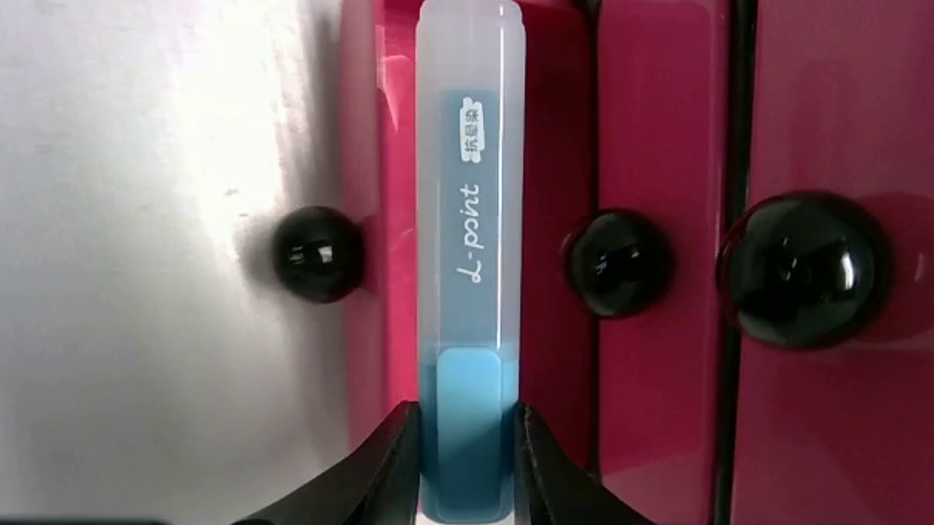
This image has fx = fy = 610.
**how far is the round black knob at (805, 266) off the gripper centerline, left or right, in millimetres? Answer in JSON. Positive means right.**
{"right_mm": 61}

